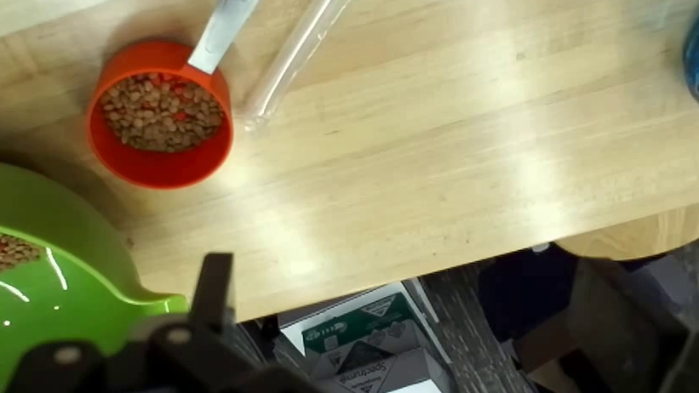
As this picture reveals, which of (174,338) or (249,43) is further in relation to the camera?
(249,43)

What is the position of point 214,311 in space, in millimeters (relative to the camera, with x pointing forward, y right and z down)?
(124, -27, 23)

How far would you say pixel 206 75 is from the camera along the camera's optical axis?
29.6 cm

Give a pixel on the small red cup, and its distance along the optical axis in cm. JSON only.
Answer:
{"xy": [162, 171], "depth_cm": 33.9}

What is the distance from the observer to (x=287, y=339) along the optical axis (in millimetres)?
1851

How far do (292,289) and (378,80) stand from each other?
179mm

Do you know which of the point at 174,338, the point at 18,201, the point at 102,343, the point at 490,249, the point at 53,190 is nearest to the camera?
the point at 174,338

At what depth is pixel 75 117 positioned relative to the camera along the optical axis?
13.12 inches

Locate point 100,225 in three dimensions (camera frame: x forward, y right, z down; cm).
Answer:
(32.3, -13.3, 1.6)

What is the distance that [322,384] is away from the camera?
1.535 metres

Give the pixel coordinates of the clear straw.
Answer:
(326,22)

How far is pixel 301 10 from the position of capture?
317 mm

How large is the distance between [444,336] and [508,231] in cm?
184.5

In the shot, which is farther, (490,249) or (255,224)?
(490,249)

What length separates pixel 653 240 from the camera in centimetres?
98.5

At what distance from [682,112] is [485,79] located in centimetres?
13.3

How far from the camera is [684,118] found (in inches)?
16.03

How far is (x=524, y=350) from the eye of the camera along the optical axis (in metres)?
1.684

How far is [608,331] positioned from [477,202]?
28.1 centimetres
